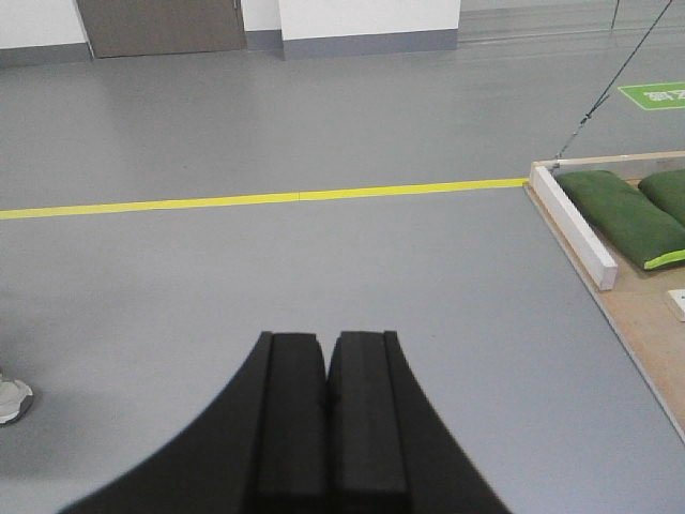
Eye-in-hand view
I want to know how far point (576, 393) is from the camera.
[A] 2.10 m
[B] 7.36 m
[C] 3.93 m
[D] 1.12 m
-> D
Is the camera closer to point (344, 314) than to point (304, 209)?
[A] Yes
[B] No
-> A
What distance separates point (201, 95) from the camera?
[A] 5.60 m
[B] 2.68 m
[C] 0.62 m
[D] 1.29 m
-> B
